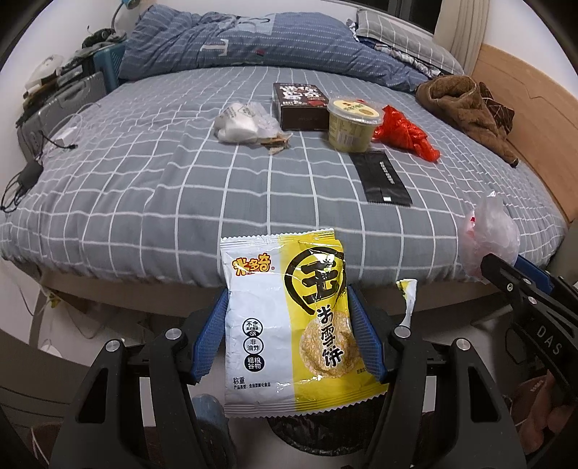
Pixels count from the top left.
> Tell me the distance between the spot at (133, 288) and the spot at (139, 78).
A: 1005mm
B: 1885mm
A
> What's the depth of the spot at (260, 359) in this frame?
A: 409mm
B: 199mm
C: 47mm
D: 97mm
D
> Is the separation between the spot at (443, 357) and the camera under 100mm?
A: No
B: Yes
B
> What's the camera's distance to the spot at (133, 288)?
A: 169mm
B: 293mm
B
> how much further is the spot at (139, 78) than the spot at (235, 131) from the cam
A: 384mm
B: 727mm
A
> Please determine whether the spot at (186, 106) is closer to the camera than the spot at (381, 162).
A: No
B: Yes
A
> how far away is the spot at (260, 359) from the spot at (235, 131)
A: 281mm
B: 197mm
A
